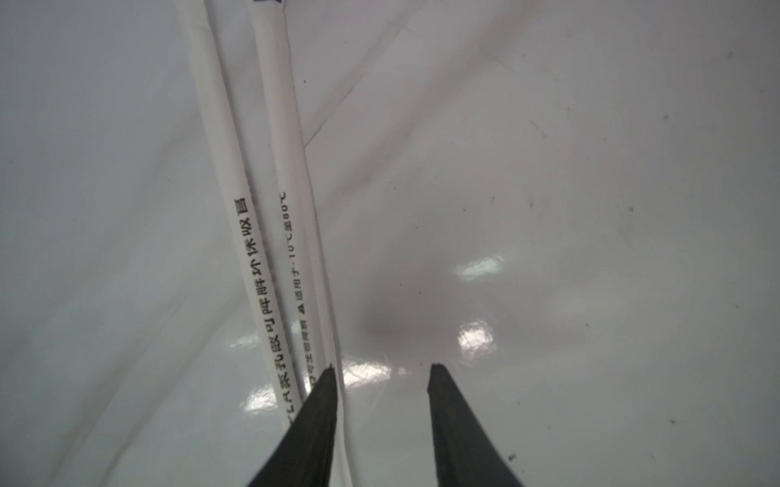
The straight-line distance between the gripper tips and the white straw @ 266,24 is 13.0 centimetres.
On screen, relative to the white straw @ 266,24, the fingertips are lower.
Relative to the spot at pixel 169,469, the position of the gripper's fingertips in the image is higher.
